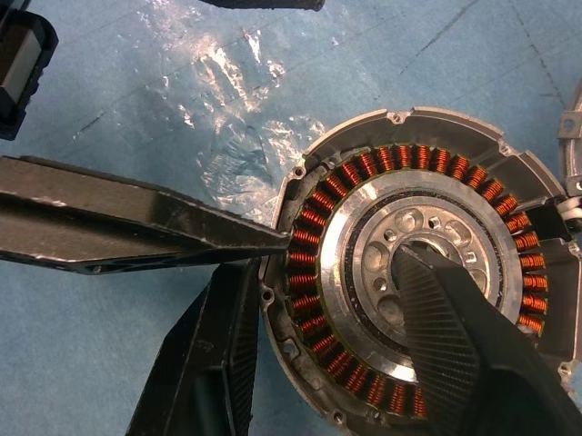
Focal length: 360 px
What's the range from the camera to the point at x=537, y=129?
approximately 0.144 metres

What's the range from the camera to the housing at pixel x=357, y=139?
approximately 0.118 metres

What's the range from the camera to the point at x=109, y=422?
approximately 0.131 metres

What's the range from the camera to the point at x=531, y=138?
approximately 0.143 metres

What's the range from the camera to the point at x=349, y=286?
approximately 0.109 metres

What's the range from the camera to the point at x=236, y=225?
approximately 0.074 metres

